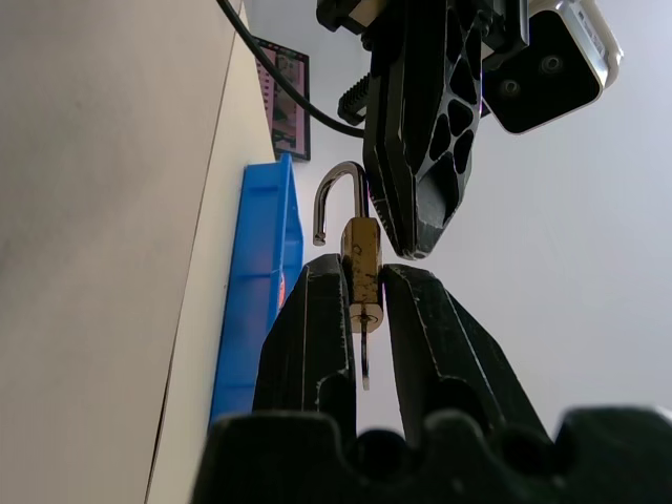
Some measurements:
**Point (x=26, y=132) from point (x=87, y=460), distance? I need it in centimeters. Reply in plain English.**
Between point (x=26, y=132) and point (x=87, y=460), the distance is 14.0 cm.

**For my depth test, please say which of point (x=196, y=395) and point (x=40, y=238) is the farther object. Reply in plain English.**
Out of point (x=196, y=395) and point (x=40, y=238), the one further from the camera is point (x=196, y=395).

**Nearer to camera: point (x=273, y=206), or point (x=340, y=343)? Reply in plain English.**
In the depth comparison of point (x=273, y=206) and point (x=340, y=343), the closer one is point (x=340, y=343).

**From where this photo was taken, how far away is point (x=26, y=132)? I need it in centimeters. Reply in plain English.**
From where the picture was taken, point (x=26, y=132) is about 14.9 cm away.

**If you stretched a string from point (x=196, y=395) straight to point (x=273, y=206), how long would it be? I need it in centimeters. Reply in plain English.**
A straight line from point (x=196, y=395) to point (x=273, y=206) would be 22.5 cm long.

